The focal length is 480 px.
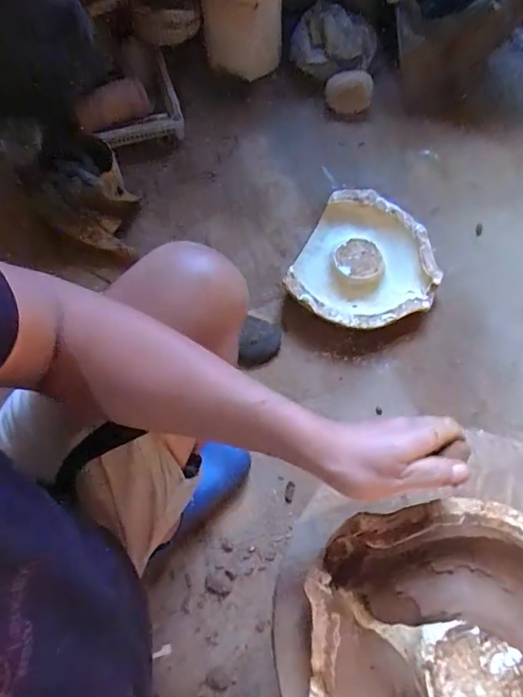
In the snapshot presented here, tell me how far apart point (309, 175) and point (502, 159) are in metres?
0.437

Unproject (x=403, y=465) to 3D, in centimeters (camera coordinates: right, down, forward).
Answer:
(11.3, 9.4, 38.4)

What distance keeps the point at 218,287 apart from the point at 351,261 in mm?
516

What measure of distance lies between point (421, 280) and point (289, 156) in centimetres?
45.5

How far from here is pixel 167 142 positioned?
1121 mm

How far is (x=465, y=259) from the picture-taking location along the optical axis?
3.282 ft

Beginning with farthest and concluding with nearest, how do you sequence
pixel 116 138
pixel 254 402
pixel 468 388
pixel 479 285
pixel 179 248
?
pixel 116 138
pixel 479 285
pixel 468 388
pixel 179 248
pixel 254 402

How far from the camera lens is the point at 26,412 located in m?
0.513

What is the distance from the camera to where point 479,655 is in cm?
41.3

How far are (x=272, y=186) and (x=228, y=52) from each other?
403 mm

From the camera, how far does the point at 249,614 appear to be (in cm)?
73.6

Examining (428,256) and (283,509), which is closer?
(283,509)

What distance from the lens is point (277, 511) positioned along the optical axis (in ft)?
2.591

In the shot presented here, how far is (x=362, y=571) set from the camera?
0.445 metres

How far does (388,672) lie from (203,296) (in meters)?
0.388

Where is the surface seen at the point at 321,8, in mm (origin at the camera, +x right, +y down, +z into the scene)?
(147, -835, 1177)

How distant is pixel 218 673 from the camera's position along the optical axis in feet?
2.319

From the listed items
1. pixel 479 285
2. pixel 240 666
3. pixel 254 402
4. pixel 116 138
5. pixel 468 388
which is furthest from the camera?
pixel 116 138

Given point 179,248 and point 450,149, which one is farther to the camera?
point 450,149

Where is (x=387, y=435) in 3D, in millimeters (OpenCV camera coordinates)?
(103, 72, 392)

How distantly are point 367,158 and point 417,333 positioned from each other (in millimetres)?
463

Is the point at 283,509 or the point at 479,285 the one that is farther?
the point at 479,285

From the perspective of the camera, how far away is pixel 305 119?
1.159m
